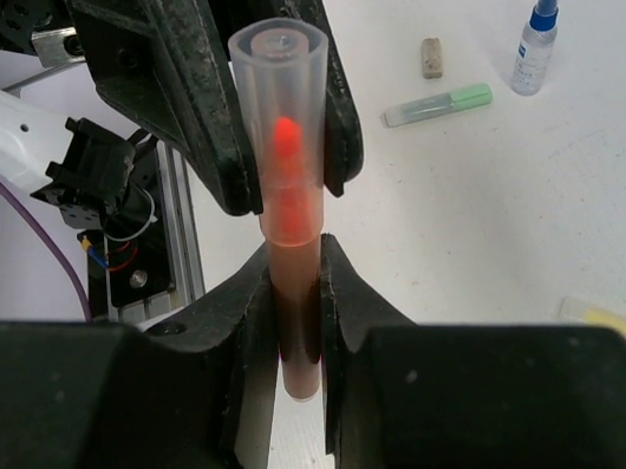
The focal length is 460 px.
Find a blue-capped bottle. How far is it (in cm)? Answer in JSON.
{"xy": [533, 41], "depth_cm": 44.7}
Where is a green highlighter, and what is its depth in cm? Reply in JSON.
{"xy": [438, 104], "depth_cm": 51.2}
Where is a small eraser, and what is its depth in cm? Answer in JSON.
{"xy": [431, 57], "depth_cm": 54.5}
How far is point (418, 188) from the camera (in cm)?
48.3
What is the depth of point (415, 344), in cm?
3.4
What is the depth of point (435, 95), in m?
0.533
